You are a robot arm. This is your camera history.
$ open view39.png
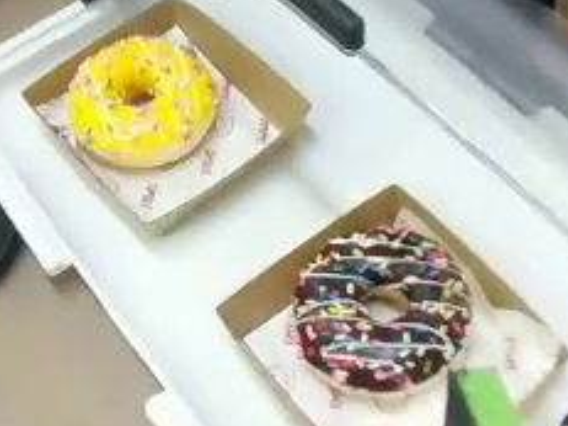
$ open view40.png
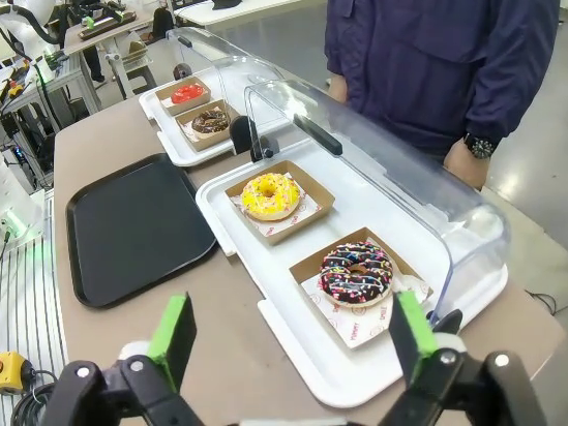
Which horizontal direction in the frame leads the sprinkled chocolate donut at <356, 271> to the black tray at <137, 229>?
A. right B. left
B
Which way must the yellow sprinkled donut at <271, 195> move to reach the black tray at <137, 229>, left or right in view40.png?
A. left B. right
A
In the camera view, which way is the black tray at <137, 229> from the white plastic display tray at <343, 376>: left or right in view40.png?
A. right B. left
B
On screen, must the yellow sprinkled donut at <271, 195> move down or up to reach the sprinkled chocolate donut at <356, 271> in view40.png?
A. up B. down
B
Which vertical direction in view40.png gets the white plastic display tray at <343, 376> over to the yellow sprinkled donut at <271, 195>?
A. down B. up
B
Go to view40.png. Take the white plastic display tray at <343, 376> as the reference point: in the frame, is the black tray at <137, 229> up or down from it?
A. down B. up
B
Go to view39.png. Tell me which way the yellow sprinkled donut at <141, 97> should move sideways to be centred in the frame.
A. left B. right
B
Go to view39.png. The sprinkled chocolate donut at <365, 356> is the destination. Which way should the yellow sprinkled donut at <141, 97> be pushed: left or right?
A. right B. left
A
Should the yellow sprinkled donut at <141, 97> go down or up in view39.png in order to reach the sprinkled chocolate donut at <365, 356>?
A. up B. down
B
